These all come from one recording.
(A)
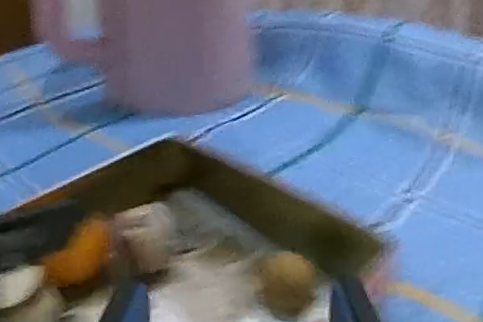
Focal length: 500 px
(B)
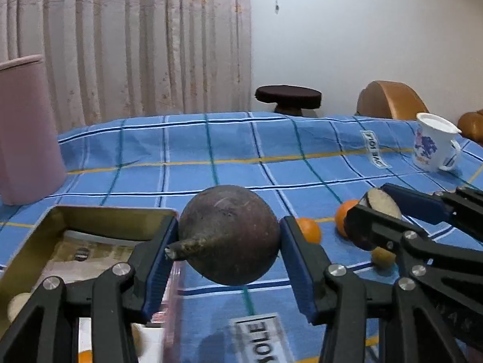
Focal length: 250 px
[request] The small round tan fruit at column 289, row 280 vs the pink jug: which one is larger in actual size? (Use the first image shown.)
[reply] The pink jug.
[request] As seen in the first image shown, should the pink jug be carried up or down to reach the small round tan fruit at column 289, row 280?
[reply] Down.
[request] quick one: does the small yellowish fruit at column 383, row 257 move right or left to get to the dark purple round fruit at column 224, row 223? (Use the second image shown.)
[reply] Left.
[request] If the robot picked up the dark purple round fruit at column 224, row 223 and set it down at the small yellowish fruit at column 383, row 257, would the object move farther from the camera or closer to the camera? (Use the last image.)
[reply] Farther.
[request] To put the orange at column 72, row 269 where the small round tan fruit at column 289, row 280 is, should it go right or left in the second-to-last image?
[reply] Right.
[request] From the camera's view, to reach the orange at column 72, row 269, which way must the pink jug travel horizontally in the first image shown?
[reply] Left.
